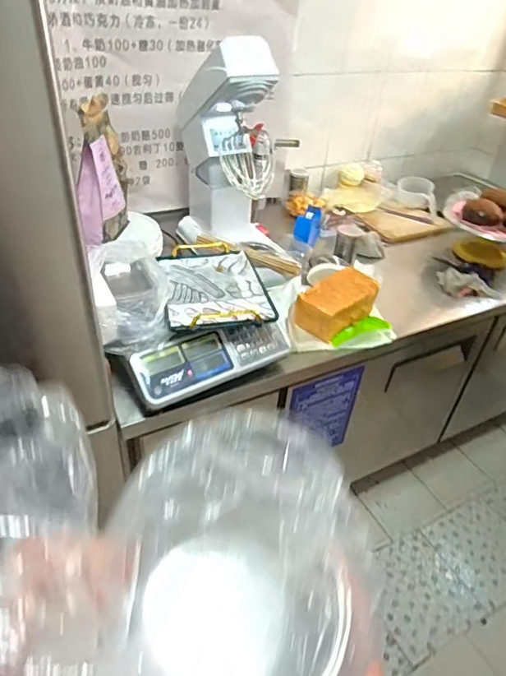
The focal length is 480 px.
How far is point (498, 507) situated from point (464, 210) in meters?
1.008

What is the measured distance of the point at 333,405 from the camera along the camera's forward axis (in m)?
1.192

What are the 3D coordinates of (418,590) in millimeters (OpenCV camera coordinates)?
(492, 751, 1423)

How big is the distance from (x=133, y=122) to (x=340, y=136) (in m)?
0.735

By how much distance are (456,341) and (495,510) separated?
68.4 cm

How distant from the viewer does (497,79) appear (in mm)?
1827

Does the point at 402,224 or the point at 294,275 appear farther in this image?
the point at 402,224

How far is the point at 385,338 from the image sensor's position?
1115mm

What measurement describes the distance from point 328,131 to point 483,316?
2.679 ft

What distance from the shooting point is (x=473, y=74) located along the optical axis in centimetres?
179.8

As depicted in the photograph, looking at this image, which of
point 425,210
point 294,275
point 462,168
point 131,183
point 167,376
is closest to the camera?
point 167,376

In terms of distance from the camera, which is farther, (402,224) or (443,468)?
(443,468)

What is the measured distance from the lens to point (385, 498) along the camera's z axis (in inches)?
65.53

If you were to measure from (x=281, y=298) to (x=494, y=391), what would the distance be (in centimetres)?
114.9

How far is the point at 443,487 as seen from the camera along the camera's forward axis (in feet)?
5.539

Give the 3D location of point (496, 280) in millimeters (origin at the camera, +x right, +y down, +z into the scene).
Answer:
(717, -168, 1409)

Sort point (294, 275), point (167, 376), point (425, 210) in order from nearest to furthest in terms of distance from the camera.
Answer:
point (167, 376) → point (294, 275) → point (425, 210)

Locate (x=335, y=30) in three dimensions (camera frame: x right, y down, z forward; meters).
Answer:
(0.257, -0.958, 1.490)

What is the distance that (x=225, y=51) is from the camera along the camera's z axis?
105.0cm

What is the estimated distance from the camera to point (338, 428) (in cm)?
126.5

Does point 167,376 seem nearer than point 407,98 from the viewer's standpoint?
Yes

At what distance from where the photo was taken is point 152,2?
3.907 ft

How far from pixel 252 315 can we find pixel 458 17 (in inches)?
59.27
